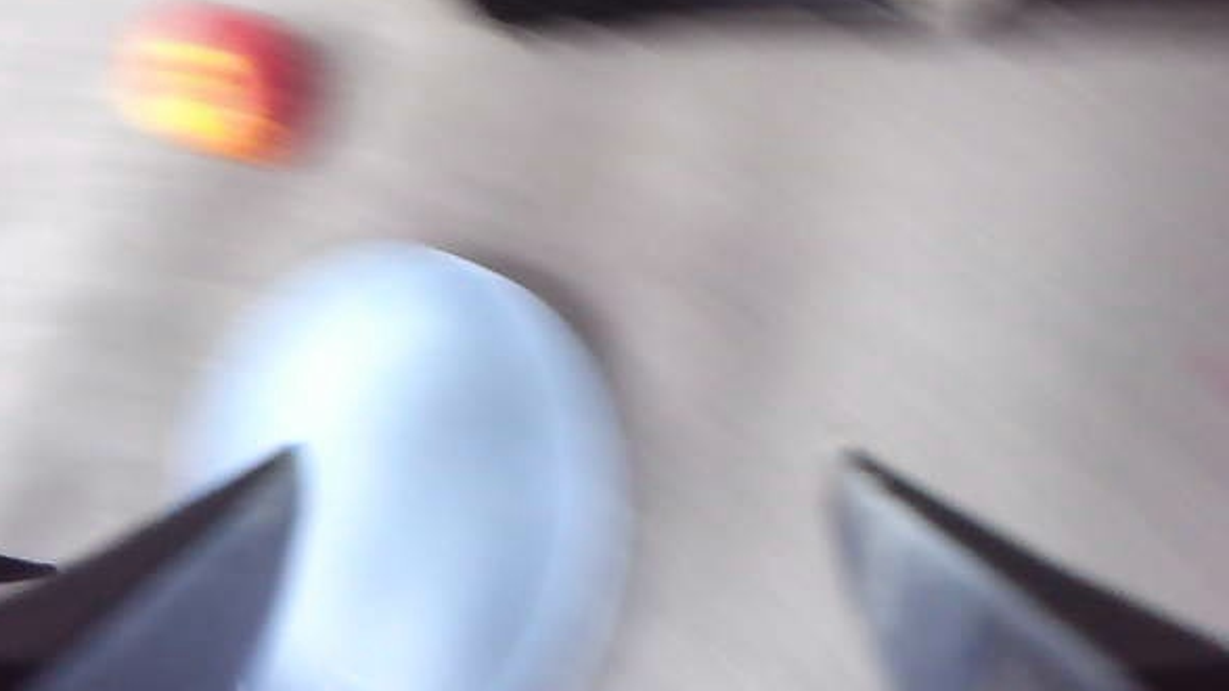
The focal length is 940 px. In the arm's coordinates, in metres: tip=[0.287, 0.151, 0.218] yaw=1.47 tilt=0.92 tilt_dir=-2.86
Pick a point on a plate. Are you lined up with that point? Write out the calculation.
Plate: at (426, 499)
Where the gripper would land if lowered vertically: (853, 627)
Offset right in the image ≈ -0.166 m
Offset up in the image ≈ 0.056 m
Image right, in the arm's axes = (cos(yaw), sin(yaw)) = (cos(1.47), sin(1.47)) = (0.101, 0.995)
Image up, in the arm's axes = (-sin(yaw), cos(yaw)) = (-0.995, 0.101)
Move = offset right * image right + offset up * image up = -0.166 * (0.101, 0.995) + 0.056 * (-0.995, 0.101) = (-0.072, -0.160) m
New position = tip + move = (0.287, 0.151) + (-0.072, -0.160) = (0.215, -0.009) m
Distance to move = sqrt((-0.072)^2 + (-0.160)^2) = 0.175 m
Lined up (within 0.02 m)? 0.175 >= 0.02, so no
